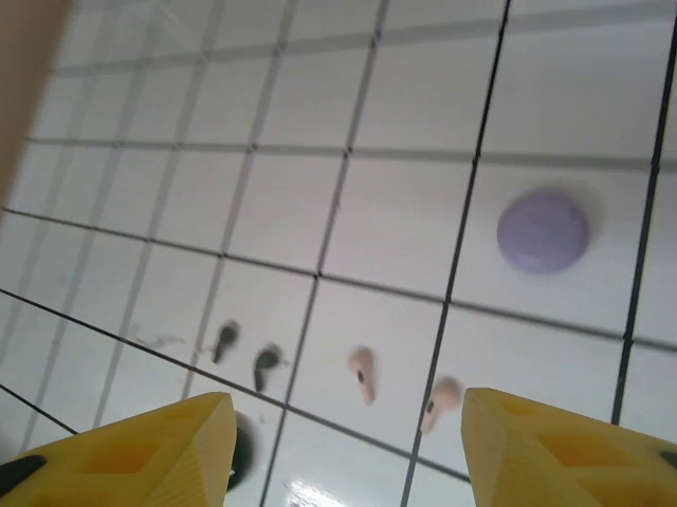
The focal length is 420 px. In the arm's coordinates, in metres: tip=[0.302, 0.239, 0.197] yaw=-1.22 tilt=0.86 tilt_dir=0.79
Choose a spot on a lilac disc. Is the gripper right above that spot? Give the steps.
Lilac disc: at (544, 229)
Where the gripper would land: (482, 391)
Gap right in the image ≈ 0.047 m
Gap up in the image ≈ 0.088 m
Image right, in the arm's axes = (cos(yaw), sin(yaw)) = (cos(-1.22), sin(-1.22)) = (0.344, -0.939)
Image up, in the arm's axes = (-sin(yaw), cos(yaw)) = (0.939, 0.344)
Move = gap right × image right + gap up × image up = 0.047 × (0.344, -0.939) + 0.088 × (0.939, 0.344) = (0.099, -0.014) m
Goal = tip + move = (0.302, 0.239) + (0.099, -0.014) = (0.401, 0.225) m
Distance to move = √(0.099² + (-0.014)²) = 0.100 m
Lined up (within 0.02 m)? 0.100 ≥ 0.02, so no
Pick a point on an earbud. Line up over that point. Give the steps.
Earbud: at (445, 396)
Where the gripper would land: (482, 391)
Gap right in the image ≈ -0.022 m
Gap up in the image ≈ -0.003 m
Image right, in the arm's axes = (cos(yaw), sin(yaw)) = (cos(-1.22), sin(-1.22)) = (0.344, -0.939)
Image up, in the arm's axes = (-sin(yaw), cos(yaw)) = (0.939, 0.344)
Move = gap right × image right + gap up × image up = -0.022 × (0.344, -0.939) + (-0.003) × (0.939, 0.344) = (-0.010, 0.020) m
Goal = tip + move = (0.302, 0.239) + (-0.010, 0.020) = (0.292, 0.259) m
Distance to move = √((-0.010)² + 0.020²) = 0.022 m
Lined up before moving (within 0.02 m)? 0.022 ≥ 0.02, so no
